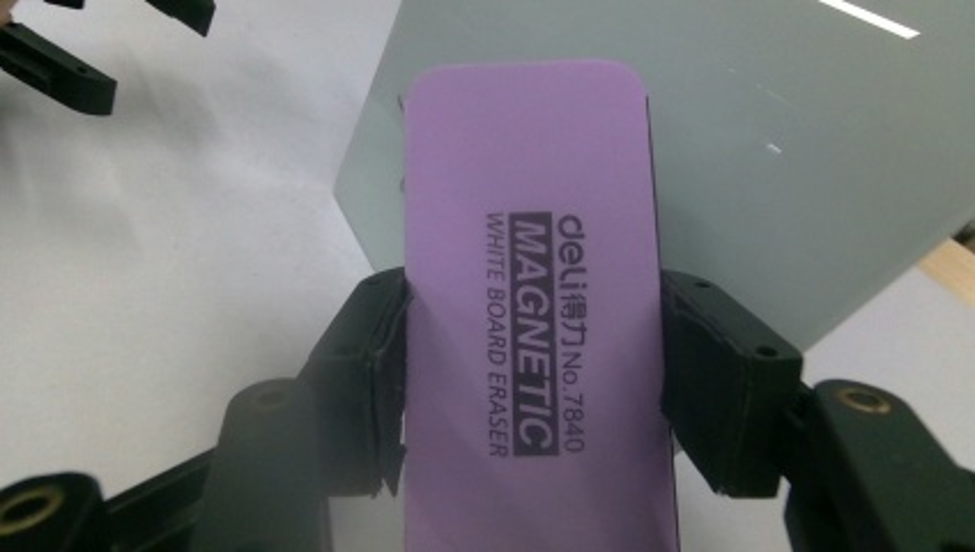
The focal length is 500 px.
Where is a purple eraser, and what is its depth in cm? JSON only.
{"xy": [539, 465], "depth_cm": 7.9}
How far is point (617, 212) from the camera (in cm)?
8.4
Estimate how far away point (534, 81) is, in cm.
8.8
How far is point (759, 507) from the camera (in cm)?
20.1
